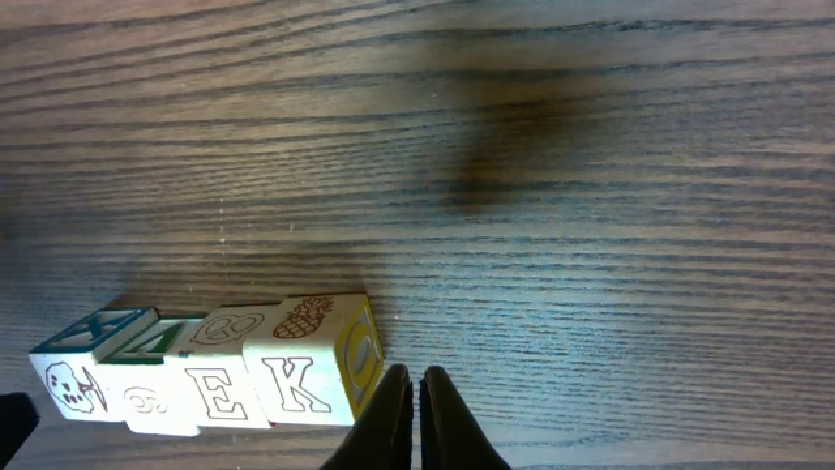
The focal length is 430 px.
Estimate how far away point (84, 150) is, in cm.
14.6
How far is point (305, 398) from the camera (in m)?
0.12
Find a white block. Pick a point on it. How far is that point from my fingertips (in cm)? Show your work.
Where the fingertips would meet: pixel (412, 388), depth ≈ 9.5 cm
White block: pixel (158, 410), depth ≈ 14.1 cm
Forward = object depth - fingertip depth = 14.1 - 9.5 = 4.6 cm
Right of the fingertips ≈ -8.6 cm
Down from the fingertips ≈ 2.5 cm
Distance = sqrt(forward^2 + right^2 + down^2) = sqrt(4.6^2 + (-8.6)^2 + 2.5^2) = 10.1 cm
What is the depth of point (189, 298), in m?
0.16
